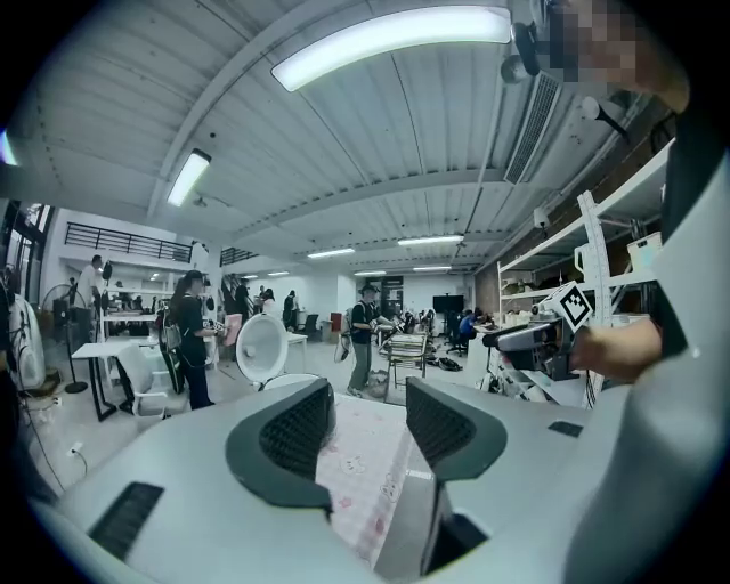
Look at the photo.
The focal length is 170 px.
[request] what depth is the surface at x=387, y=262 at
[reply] around 16.0 feet
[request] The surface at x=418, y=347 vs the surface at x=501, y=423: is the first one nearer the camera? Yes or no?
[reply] no
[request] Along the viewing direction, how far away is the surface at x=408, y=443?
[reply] around 1.8 feet
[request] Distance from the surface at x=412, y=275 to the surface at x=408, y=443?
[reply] around 15.1 feet
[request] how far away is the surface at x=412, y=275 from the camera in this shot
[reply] around 15.8 feet
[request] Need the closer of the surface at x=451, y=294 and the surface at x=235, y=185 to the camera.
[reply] the surface at x=235, y=185
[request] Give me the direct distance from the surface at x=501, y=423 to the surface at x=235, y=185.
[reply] around 9.9 feet
